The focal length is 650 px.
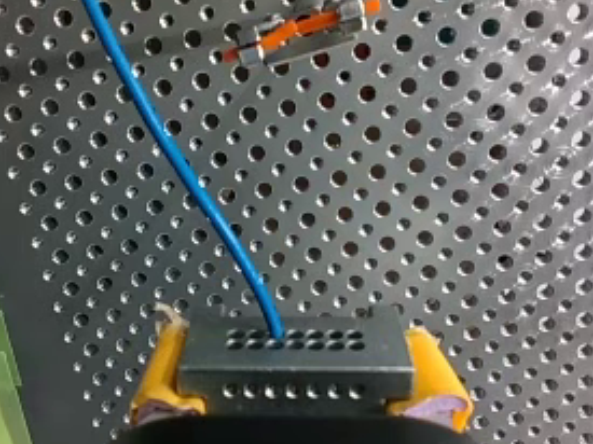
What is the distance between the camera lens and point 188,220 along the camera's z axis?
34.6 centimetres

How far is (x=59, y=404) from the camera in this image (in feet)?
1.278

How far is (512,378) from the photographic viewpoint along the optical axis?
358 millimetres

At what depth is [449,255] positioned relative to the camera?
340 mm

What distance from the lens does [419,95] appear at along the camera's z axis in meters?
0.315

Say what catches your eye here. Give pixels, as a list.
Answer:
- blue cable [192, 184]
- clip post [302, 35]

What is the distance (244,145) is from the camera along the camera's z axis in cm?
32.5

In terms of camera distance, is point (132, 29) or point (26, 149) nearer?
point (132, 29)

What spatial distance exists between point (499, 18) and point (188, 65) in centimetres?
14.6

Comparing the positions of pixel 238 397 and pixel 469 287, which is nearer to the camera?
pixel 238 397

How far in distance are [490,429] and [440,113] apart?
0.608 ft

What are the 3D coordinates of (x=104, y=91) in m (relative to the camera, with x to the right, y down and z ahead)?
(-0.095, -0.064, 0.324)

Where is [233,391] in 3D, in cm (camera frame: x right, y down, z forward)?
(-1.0, 2.7, 10.4)

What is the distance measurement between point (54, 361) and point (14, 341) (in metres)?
0.026

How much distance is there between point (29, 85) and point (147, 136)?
6.2cm

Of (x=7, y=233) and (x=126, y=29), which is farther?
(x=7, y=233)

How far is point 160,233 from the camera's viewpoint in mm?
350

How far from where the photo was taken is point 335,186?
1.082 ft
